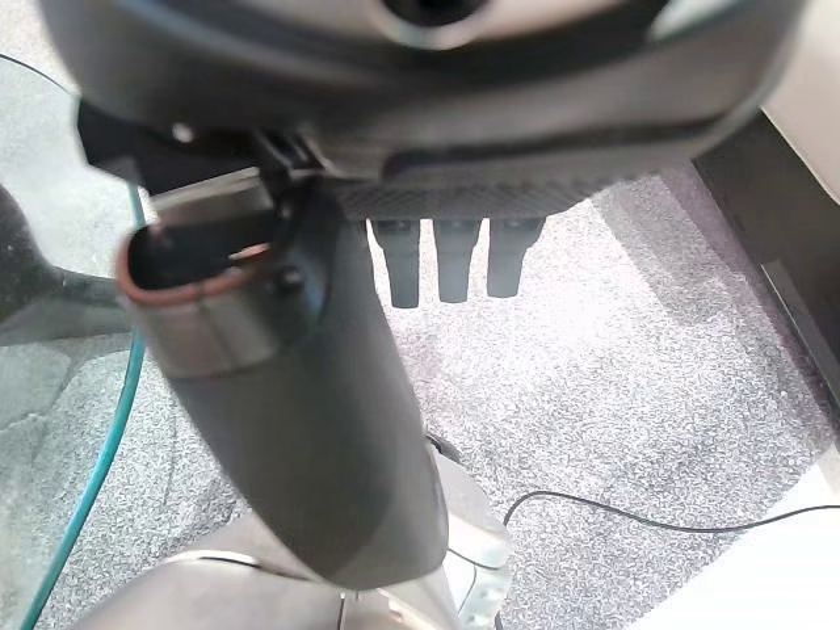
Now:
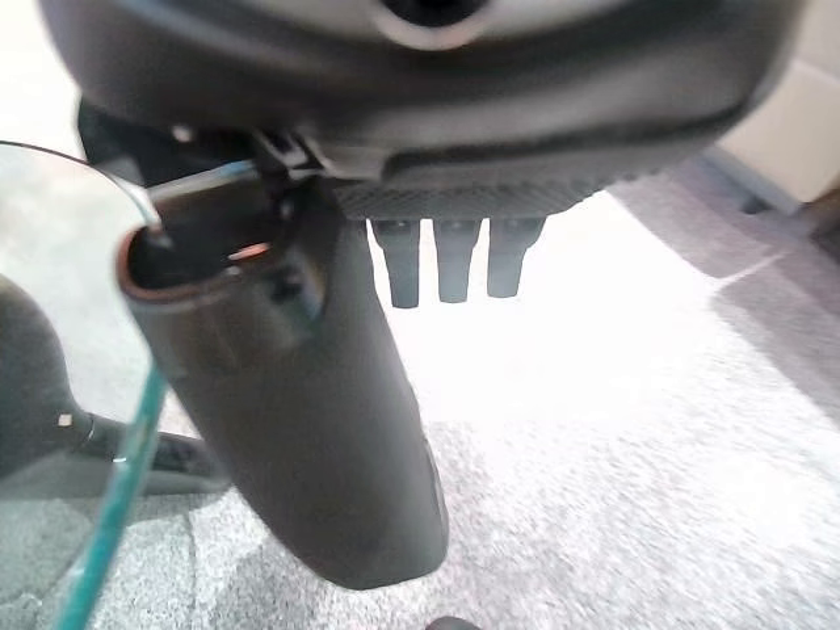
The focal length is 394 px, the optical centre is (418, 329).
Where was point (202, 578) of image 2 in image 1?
hidden
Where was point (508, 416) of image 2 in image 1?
hidden
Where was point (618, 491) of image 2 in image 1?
[483, 317]
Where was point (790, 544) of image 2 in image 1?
[583, 343]
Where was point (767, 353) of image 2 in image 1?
[600, 217]
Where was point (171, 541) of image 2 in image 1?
[147, 373]
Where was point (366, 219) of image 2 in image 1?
on the gripper
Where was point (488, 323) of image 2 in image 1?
hidden
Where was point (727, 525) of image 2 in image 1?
[547, 334]
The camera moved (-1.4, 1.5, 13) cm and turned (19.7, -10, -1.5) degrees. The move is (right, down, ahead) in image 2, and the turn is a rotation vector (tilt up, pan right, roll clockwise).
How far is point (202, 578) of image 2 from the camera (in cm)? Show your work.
Same point in image 1: hidden, so can't triangulate
Depth by eye ~ 43.0 cm
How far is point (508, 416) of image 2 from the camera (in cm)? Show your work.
Same point in image 1: hidden, so can't triangulate
Depth by eye ~ 48.8 cm
